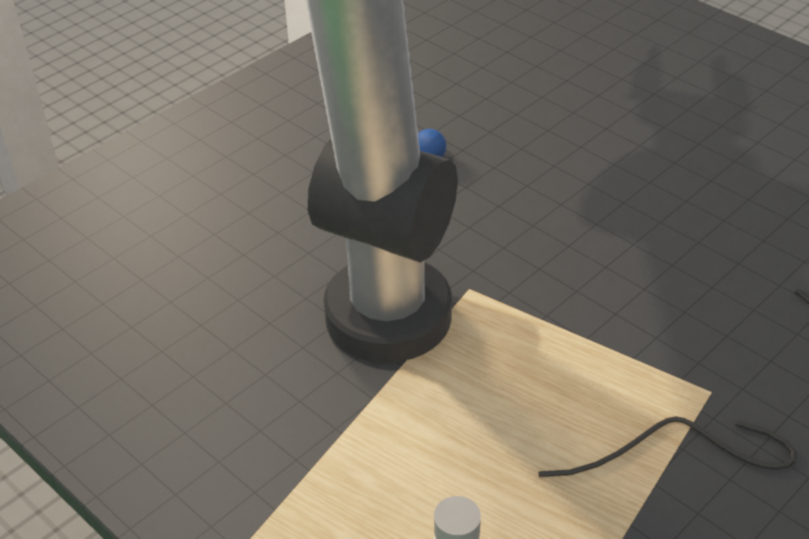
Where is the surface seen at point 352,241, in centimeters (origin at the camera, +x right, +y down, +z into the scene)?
(-4.8, -2.6, 111.4)

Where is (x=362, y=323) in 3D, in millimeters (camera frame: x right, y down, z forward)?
(-41, 53, 1163)

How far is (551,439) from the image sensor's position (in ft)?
3.60

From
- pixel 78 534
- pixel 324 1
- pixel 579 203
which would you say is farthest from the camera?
pixel 78 534

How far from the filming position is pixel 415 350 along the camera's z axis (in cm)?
116.4

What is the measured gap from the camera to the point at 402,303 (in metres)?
1.15

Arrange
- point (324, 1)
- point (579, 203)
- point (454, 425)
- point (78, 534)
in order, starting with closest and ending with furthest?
point (324, 1), point (454, 425), point (579, 203), point (78, 534)

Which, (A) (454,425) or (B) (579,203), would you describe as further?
(B) (579,203)

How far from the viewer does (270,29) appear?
3.13 m

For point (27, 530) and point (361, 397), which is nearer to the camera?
point (361, 397)

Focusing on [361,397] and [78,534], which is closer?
[361,397]

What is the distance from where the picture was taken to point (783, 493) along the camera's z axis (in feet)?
3.44

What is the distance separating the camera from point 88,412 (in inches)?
44.65

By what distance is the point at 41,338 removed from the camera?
120.7 cm

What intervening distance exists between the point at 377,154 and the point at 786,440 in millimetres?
453

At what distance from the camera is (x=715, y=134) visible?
4.712 feet

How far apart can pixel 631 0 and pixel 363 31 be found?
85.4 centimetres

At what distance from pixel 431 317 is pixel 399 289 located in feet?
0.16

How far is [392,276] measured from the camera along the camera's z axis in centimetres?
112.7

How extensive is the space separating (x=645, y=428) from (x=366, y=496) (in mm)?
267

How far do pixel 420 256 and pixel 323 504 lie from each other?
9.37 inches

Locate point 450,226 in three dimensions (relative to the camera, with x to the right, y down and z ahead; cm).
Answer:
(5.1, -4.8, 132.2)

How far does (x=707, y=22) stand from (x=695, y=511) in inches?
32.10
